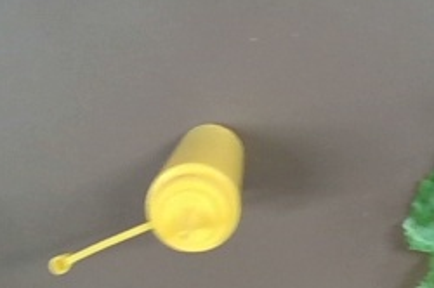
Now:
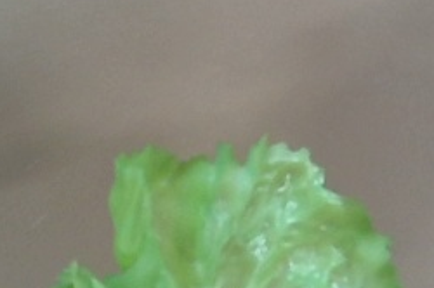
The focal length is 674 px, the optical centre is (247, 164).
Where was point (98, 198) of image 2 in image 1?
[400, 205]
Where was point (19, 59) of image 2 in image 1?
[382, 128]
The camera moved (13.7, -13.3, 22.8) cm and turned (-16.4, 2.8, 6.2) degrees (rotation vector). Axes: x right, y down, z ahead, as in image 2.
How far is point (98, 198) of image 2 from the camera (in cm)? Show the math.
In image 1: (400, 205)
Lens distortion: small
Without the rotation = (400, 205) rotated by (16.4, -2.8, -6.2) degrees = (362, -5)
Shift in x = 362 - 98 = 264 px
Pixels from centre = 362 - 247 = 115 px
Depth = (focal length · move right - pixels from centre · move ahead) / shift = (674 · 13.7 - 115 · 22.8) / 264 = (9233.8 - 2622) / 264 = 6611.8 / 264 = 25.0 cm
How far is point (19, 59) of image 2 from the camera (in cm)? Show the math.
In image 1: (382, 128)
Lens distortion: small
Without the rotation = (382, 128) rotated by (16.4, -2.8, -6.2) degrees = (339, -86)
Shift in x = 339 - 19 = 320 px
Pixels from centre = 339 - 247 = 92 px
Depth = (focal length · move right - pixels from centre · move ahead) / shift = (674 · 13.7 - 92 · 22.8) / 320 = (9233.8 - 2097.6) / 320 = 7136.2 / 320 = 22.3 cm
